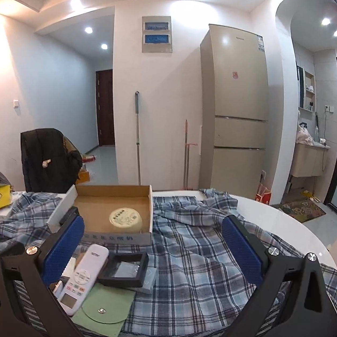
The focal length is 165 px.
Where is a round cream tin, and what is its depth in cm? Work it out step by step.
Position in the image: (126, 218)
Edge pixels: (109, 220), (142, 220)
Size in pixels = 142 - 109 = 33 px
True size ≈ 6.9 cm
Distance from the camera = focal length * true size / size in pixels = 165 * 6.9 / 33 = 34.5 cm
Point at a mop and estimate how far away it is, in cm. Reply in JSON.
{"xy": [137, 139], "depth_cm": 172.4}
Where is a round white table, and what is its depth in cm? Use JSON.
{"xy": [286, 230], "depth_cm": 30.3}
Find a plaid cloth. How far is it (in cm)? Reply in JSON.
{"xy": [192, 257], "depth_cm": 27.2}
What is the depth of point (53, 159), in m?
1.33
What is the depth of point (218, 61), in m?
1.00
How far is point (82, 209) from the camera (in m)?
0.42
